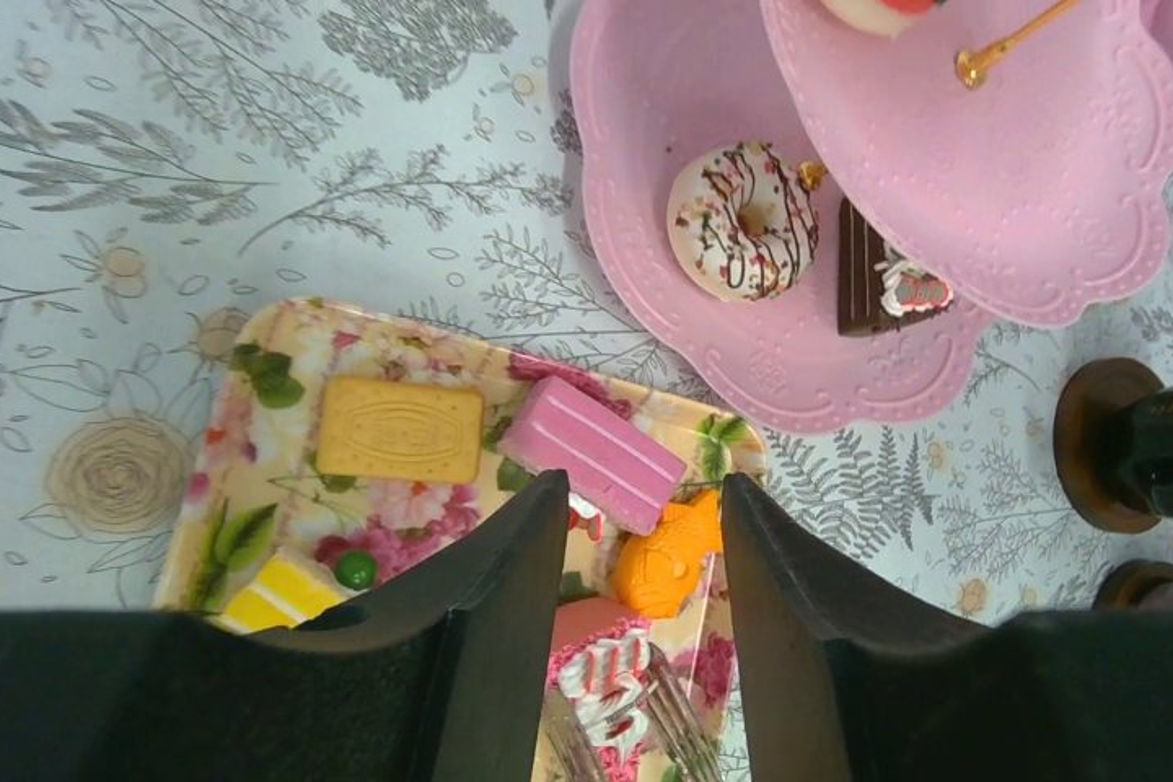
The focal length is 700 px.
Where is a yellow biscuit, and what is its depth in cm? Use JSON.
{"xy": [401, 430], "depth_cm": 25.4}
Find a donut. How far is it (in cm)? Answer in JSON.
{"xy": [742, 219], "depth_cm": 30.4}
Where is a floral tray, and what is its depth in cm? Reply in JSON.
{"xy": [258, 489], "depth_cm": 24.2}
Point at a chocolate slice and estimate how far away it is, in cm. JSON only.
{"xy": [880, 276], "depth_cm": 32.5}
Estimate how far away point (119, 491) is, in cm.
22.8
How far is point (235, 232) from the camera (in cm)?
24.8
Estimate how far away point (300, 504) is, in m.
0.246
